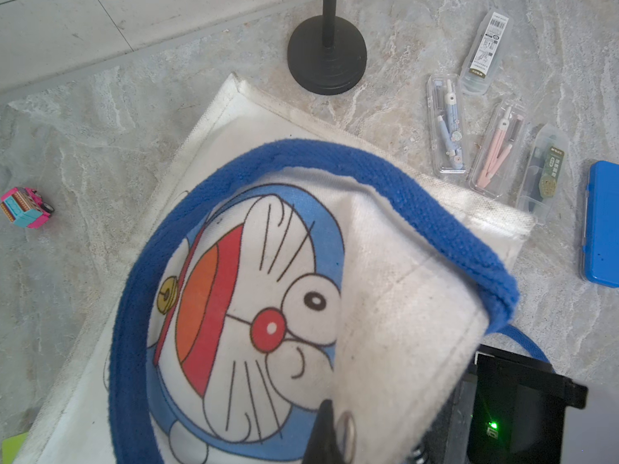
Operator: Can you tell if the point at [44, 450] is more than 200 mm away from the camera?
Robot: yes
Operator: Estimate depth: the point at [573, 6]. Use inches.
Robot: 16.5 in
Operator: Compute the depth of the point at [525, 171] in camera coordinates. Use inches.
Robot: 13.9 in
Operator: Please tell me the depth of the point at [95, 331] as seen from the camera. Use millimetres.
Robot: 335 mm
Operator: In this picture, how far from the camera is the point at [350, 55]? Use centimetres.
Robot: 39.0 cm
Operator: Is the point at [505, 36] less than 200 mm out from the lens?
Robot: no
